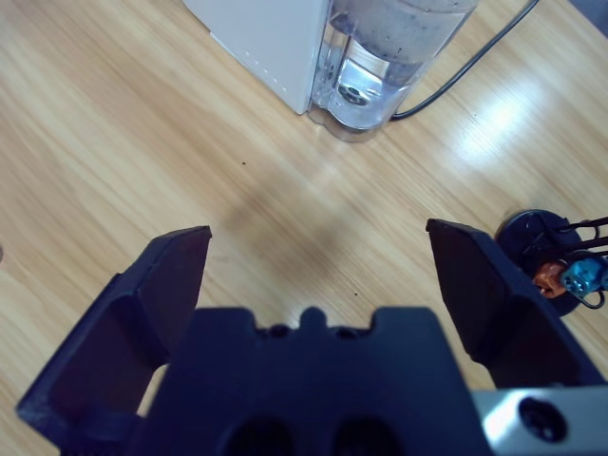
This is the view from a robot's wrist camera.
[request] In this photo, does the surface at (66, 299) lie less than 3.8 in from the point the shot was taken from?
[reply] no
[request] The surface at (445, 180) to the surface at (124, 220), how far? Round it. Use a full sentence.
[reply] From the surface at (445, 180) to the surface at (124, 220) it is 12 in.
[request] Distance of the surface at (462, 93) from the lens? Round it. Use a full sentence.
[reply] Looking through the camera, the surface at (462, 93) is about 12 in away.
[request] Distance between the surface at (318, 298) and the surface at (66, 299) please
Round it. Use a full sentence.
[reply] The distance of the surface at (318, 298) from the surface at (66, 299) is about 8 in.
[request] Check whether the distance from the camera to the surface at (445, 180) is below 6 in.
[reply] no
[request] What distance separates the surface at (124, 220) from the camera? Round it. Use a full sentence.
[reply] Seen from the camera, the surface at (124, 220) lies at a depth of 10 in.
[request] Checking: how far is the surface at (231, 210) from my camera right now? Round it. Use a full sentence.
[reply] From where the picture was taken, the surface at (231, 210) is about 10 in away.
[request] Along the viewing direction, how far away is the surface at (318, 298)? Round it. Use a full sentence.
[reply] Along the camera's viewing axis, the surface at (318, 298) is 10 in out.
